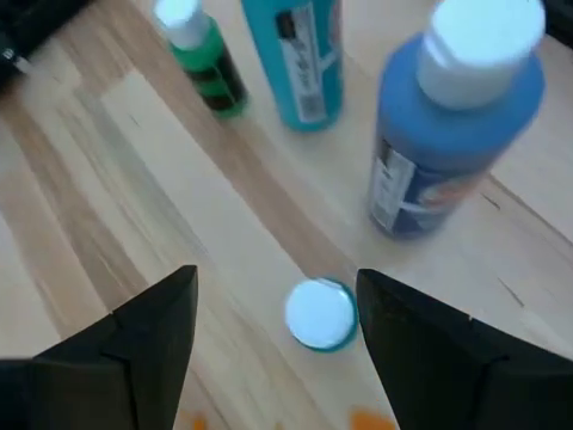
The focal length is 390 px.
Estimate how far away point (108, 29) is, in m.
0.373
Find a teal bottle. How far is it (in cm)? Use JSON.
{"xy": [293, 60], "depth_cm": 20.9}
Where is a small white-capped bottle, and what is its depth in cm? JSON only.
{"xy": [321, 315], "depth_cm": 15.8}
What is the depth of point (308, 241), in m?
0.266
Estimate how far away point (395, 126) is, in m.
0.133
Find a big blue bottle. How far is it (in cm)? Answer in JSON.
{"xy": [453, 131], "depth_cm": 12.4}
